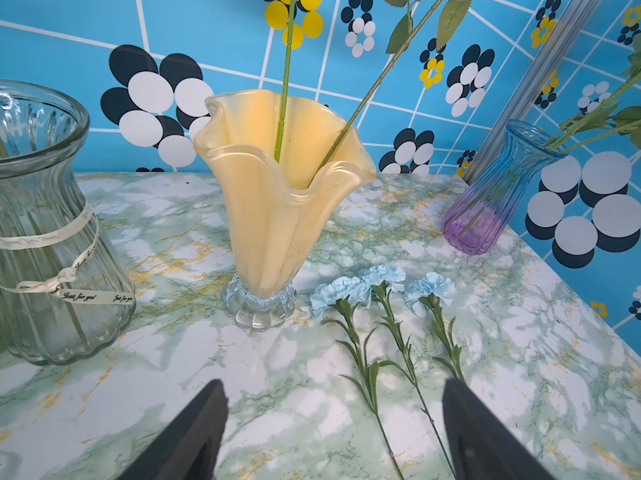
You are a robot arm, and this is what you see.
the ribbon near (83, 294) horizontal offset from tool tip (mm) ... 200 to the left
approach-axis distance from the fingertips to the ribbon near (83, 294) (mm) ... 132
